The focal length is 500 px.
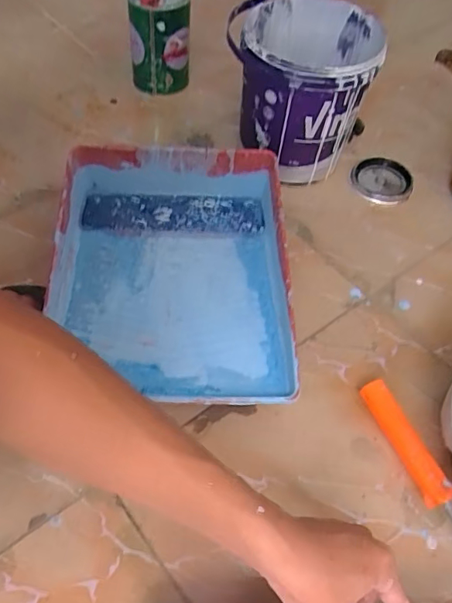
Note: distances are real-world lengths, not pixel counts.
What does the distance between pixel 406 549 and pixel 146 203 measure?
549 mm

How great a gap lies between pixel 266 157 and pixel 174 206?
14.7 cm

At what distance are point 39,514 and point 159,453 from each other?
25.2 cm

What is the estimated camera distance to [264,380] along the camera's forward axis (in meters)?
0.55

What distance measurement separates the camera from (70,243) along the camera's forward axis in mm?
640

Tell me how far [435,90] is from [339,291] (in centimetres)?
53.0

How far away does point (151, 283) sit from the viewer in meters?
0.62

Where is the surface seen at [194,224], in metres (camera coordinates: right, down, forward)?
(-0.045, -0.108, 0.718)

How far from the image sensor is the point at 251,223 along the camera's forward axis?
28.55 inches

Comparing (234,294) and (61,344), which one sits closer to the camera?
(61,344)

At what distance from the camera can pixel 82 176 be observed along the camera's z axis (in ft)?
2.38

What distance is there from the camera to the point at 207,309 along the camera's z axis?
59.9cm

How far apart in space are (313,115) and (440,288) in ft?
0.95

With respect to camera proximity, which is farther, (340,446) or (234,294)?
(234,294)

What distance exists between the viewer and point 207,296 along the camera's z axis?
61.6cm

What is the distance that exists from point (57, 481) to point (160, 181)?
429 mm

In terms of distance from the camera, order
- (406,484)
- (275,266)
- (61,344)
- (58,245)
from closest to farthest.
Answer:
(61,344) → (406,484) → (58,245) → (275,266)

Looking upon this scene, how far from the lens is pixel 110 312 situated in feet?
1.91

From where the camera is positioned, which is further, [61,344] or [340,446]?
[340,446]

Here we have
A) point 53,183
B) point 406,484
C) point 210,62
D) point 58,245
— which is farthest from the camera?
point 210,62

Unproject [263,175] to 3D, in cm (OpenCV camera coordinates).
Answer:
(5.2, -17.5, 71.8)

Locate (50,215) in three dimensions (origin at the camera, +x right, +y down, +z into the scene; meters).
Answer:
(-0.246, -0.119, 0.700)

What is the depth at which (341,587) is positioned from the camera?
326 mm
